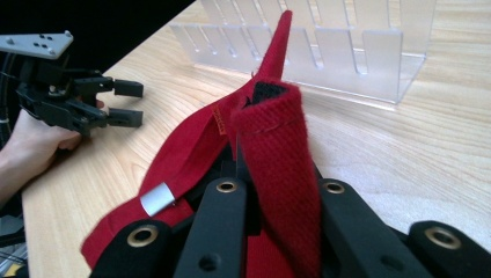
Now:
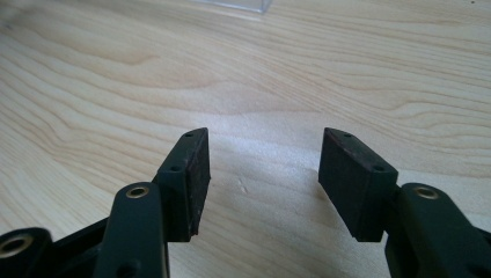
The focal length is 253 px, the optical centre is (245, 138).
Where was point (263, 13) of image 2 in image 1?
[397, 103]
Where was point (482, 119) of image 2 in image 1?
out of view
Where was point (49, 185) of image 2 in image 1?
hidden
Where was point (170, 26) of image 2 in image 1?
[316, 111]
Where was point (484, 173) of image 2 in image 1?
out of view
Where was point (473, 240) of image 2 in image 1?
on the gripper
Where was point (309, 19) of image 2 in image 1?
[444, 111]
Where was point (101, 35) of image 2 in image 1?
hidden
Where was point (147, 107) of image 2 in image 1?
hidden
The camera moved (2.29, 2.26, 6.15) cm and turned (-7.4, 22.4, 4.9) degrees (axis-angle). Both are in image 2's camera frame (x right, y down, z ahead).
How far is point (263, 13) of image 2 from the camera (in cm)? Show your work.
Same point in image 1: (397, 103)
Lens distortion: small
Without the rotation = (397, 103) rotated by (7.4, -22.4, -4.9) degrees = (281, 68)
Shift in y = 68 - 13 = 55 px
Pixels from centre = 68 - 138 = -70 px
Depth = (focal length * move down - pixels from centre * move ahead) / shift = (253 * 2.26 - (-70) * 6.15) / 55 = (571.78 - (-430.5)) / 55 = 1002.28 / 55 = 18.2 cm
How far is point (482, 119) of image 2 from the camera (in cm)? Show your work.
Same point in image 1: out of view, so can't triangulate
Depth: about 12.5 cm
